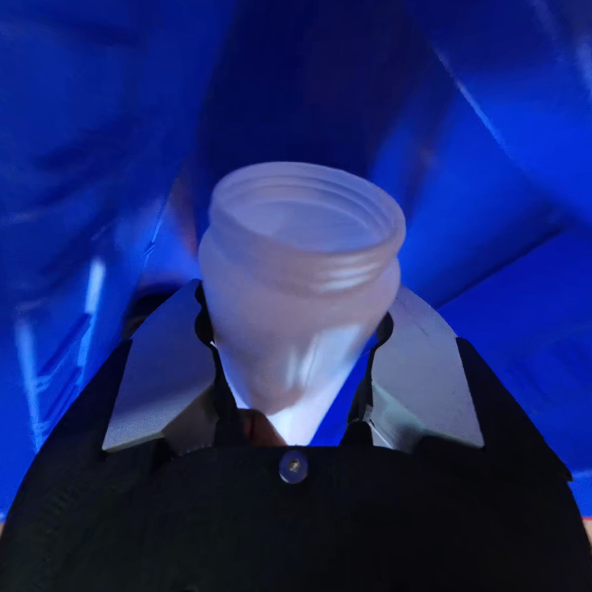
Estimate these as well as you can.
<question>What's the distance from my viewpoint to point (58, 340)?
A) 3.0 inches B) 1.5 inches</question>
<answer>A</answer>
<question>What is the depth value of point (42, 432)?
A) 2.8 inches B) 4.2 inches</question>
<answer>B</answer>
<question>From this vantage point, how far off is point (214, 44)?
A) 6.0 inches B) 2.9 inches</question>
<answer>B</answer>
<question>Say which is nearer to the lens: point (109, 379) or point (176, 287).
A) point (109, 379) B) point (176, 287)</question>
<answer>A</answer>
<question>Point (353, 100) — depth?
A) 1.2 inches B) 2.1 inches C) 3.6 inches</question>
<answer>C</answer>
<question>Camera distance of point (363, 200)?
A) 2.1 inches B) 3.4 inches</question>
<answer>B</answer>
